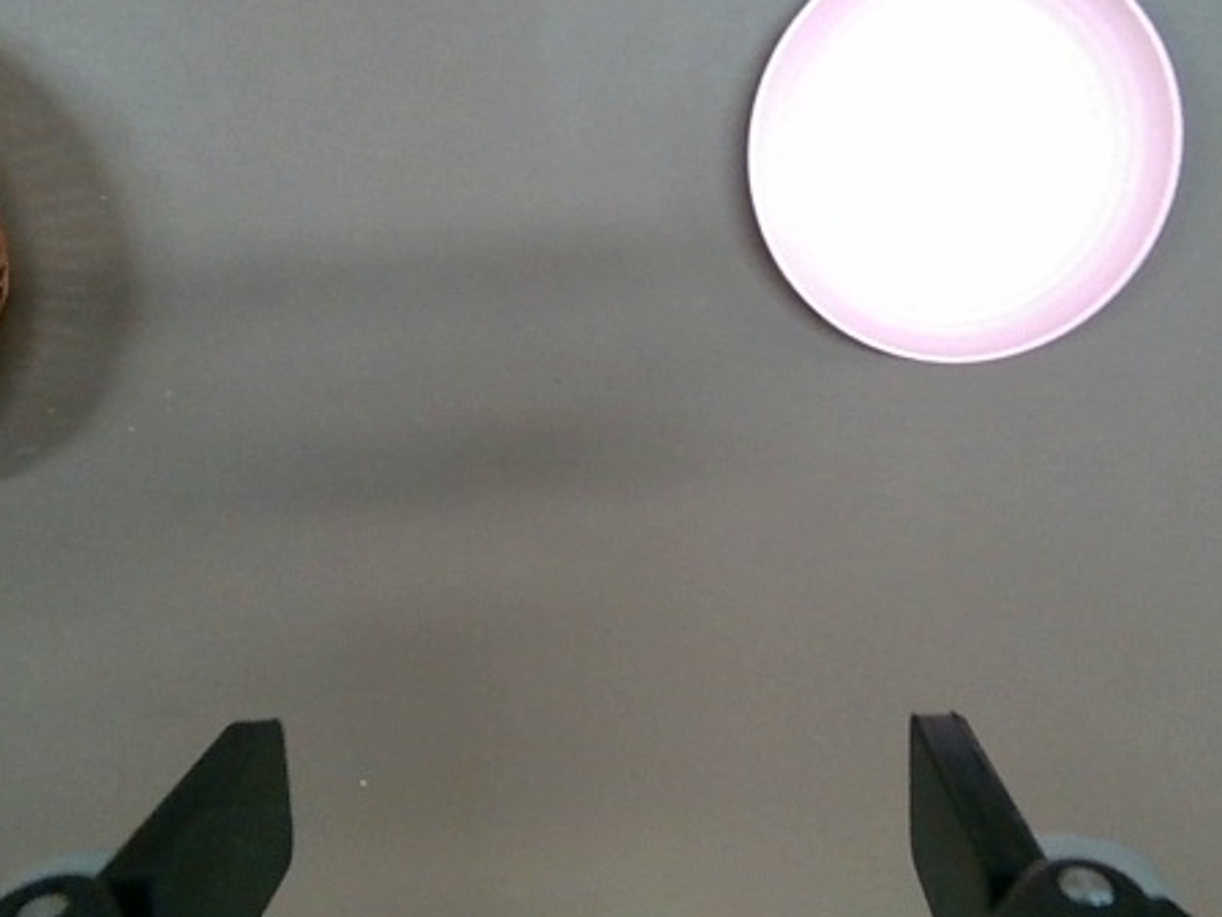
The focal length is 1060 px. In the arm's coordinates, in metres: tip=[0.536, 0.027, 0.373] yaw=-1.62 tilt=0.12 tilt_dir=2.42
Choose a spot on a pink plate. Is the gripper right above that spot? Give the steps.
Pink plate: at (969, 129)
Going straight down, the gripper lands at: (696, 315)
Gap right in the picture ≈ 0.129 m
Gap up in the picture ≈ 0.090 m
Picture right, in the arm's axes = (cos(yaw), sin(yaw)) = (cos(-1.62), sin(-1.62)) = (-0.049, -0.999)
Picture up, in the arm's axes = (-sin(yaw), cos(yaw)) = (0.999, -0.049)
Move = gap right × picture right + gap up × picture up = 0.129 × (-0.049, -0.999) + 0.090 × (0.999, -0.049) = (0.084, -0.133) m
New position = tip + move = (0.536, 0.027) + (0.084, -0.133) = (0.620, -0.106) m
Length of the move = √(0.084² + (-0.133)²) = 0.157 m
Lined up (within 0.02 m)? 0.157 ≥ 0.02, so no
